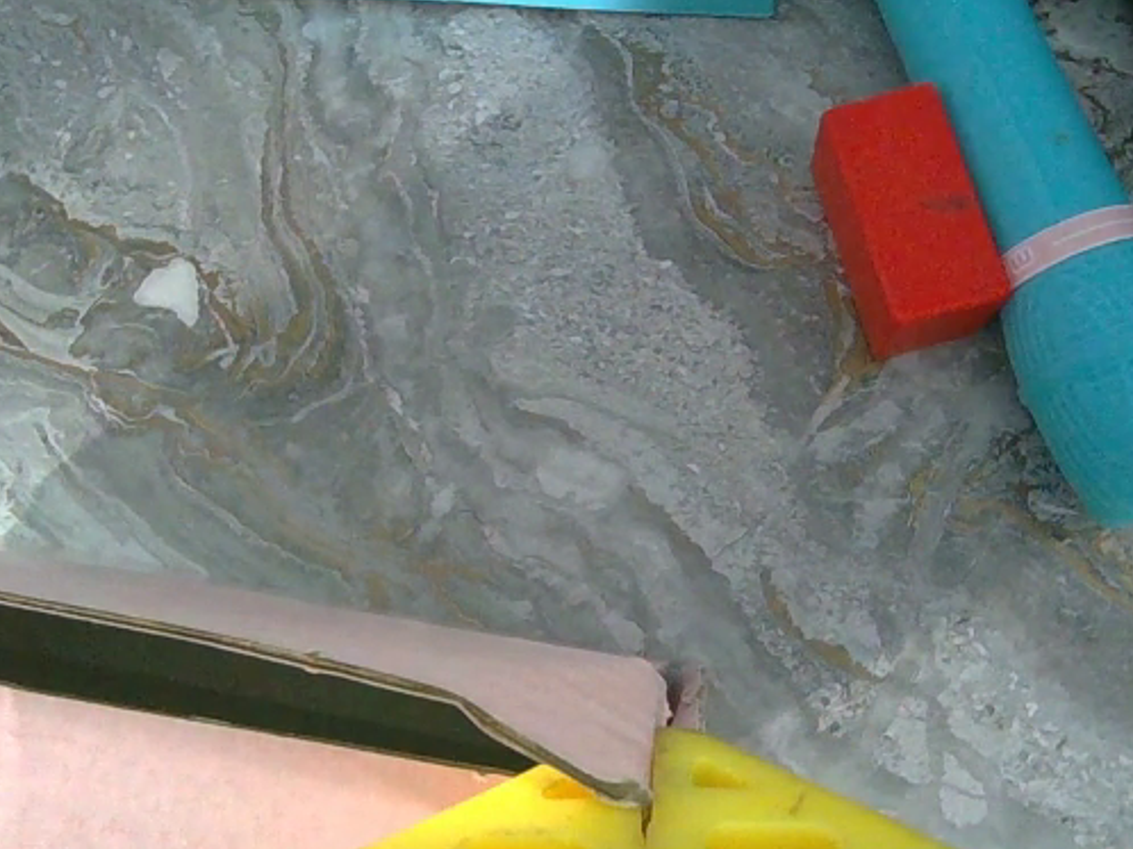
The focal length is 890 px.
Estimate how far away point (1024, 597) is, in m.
0.225
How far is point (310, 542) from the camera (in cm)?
24.1
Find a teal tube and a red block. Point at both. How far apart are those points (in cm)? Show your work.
Teal tube: pixel (1129, 388), depth ~ 19.2 cm
Red block: pixel (929, 281), depth ~ 21.3 cm
Gap across the image ~ 4.6 cm
Depth gap = 21.3 - 19.2 = 2.1 cm
Total distance = sqrt(gap across the image**2 + depth gap**2) = sqrt(4.6**2 + 2.1**2) = 5.1 cm
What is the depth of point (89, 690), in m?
0.099
